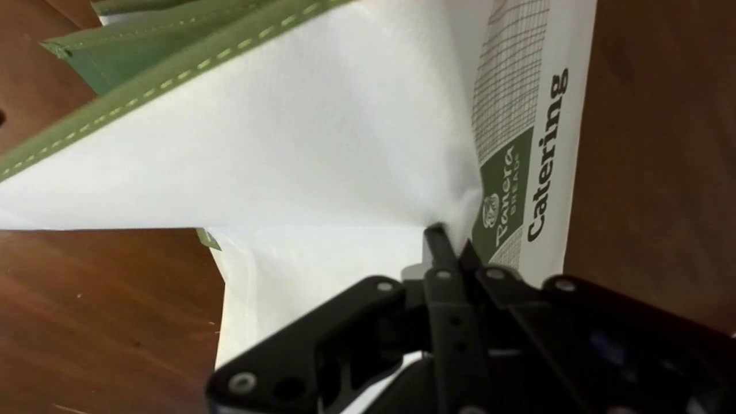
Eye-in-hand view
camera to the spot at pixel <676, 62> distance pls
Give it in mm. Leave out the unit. 352
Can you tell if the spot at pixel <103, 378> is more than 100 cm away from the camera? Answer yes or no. No
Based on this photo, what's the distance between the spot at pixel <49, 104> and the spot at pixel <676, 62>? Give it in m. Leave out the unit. 0.478
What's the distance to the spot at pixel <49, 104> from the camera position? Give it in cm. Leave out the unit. 28.3
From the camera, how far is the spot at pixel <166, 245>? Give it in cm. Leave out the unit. 34.0
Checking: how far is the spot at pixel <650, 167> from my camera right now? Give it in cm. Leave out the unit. 40.3
